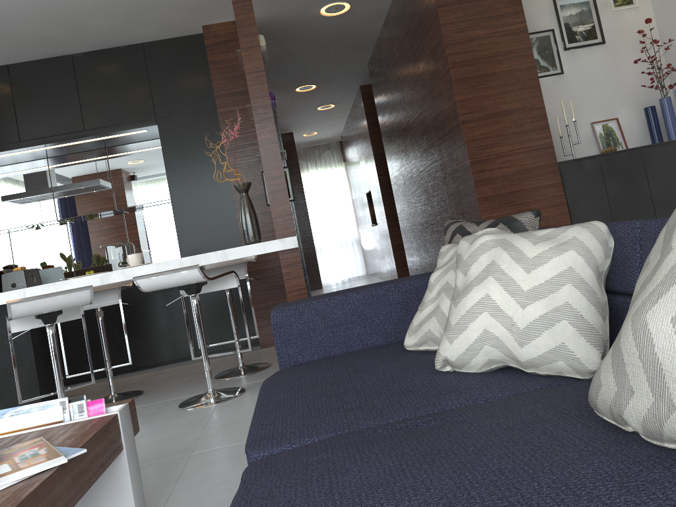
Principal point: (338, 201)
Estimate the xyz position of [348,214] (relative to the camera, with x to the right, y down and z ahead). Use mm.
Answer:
(199, 245, 10659)

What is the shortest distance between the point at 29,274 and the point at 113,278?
88.5 inches

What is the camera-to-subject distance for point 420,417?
120 cm

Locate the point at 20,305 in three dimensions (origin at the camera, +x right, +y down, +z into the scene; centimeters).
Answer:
(-146, 48, 268)

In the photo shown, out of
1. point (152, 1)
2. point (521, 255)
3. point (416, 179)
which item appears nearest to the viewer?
point (521, 255)

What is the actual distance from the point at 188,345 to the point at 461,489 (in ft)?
13.1

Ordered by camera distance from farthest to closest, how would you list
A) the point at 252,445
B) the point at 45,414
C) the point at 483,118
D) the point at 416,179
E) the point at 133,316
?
the point at 416,179 > the point at 133,316 > the point at 483,118 > the point at 45,414 > the point at 252,445

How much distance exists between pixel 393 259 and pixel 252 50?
4532mm

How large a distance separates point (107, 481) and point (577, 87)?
3.82 m

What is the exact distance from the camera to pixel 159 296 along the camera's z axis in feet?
14.8

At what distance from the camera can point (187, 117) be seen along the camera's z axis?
15.3 ft

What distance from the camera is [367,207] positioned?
878 centimetres

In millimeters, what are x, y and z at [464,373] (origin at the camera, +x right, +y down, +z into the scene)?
(309, 421, 1427)

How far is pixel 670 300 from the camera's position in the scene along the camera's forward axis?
0.78 meters

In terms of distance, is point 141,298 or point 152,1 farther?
point 141,298

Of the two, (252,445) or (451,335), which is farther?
(451,335)

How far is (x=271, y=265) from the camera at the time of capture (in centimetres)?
447

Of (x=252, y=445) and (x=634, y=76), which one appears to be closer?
(x=252, y=445)

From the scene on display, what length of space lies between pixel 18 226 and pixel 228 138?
203 centimetres

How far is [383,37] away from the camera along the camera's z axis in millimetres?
5423

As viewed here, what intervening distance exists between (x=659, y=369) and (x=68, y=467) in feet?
3.85

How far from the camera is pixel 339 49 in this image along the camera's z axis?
5.79m

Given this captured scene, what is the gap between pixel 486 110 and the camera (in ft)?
12.0
